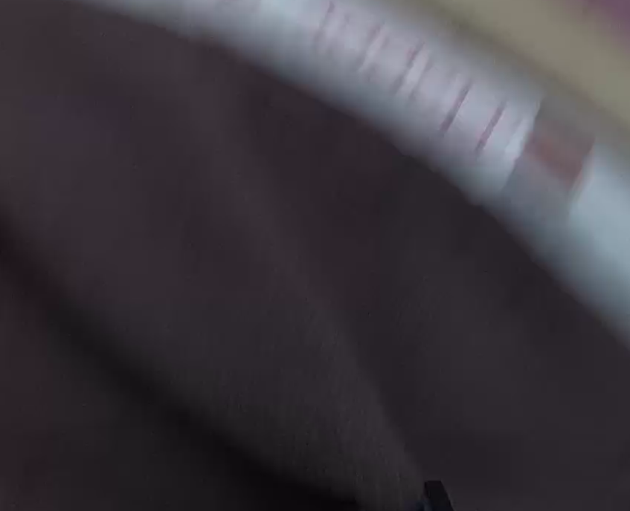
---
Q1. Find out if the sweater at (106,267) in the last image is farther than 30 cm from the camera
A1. no

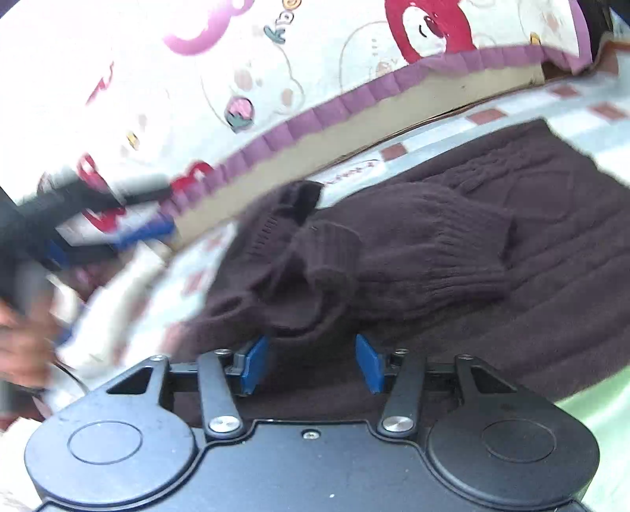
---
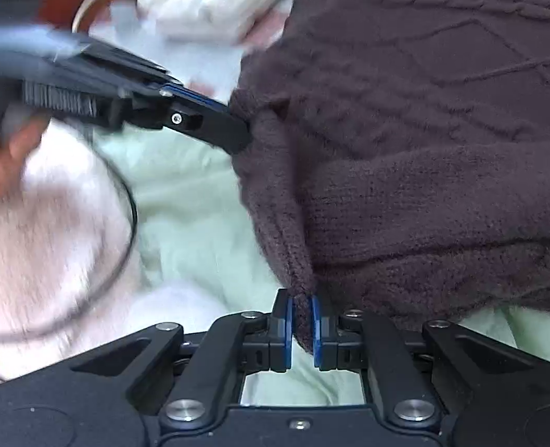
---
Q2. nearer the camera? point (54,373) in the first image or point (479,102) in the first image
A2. point (54,373) in the first image

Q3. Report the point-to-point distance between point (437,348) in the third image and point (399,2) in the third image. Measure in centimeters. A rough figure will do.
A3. around 29 cm

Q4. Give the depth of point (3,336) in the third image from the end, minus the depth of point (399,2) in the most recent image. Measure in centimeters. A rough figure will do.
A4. -13 cm

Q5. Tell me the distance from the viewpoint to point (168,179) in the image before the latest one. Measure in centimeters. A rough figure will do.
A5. around 63 cm

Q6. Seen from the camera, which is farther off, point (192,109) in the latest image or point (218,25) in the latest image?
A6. point (218,25) in the latest image

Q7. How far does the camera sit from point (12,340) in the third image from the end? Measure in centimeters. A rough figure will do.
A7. around 15 cm

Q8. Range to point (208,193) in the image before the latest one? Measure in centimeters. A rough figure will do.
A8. around 66 cm

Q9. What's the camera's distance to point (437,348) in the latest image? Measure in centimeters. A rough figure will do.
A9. around 8 cm

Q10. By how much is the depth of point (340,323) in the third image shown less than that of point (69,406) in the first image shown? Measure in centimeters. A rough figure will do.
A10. 4 cm

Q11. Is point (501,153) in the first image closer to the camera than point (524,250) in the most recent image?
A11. no

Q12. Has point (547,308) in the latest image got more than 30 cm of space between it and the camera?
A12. no

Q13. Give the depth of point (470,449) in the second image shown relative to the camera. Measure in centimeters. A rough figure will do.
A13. around 4 cm

